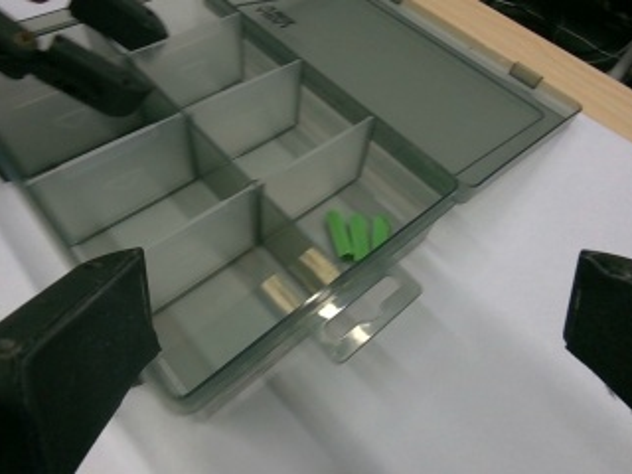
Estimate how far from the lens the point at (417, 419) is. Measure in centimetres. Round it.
16 centimetres.

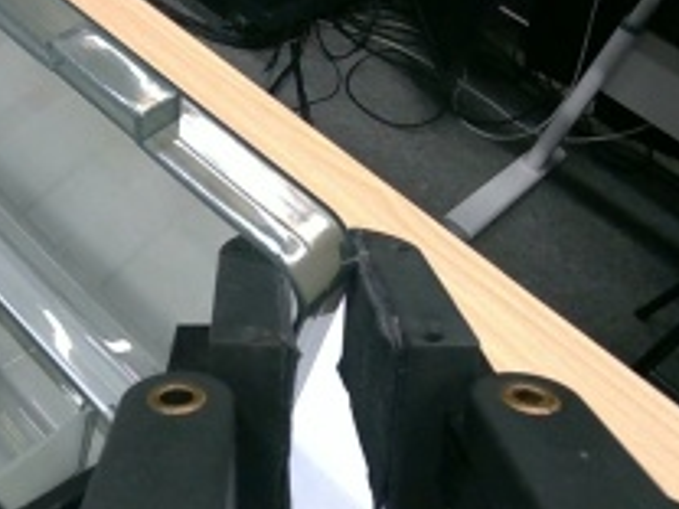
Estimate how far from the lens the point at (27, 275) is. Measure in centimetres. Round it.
22 centimetres.

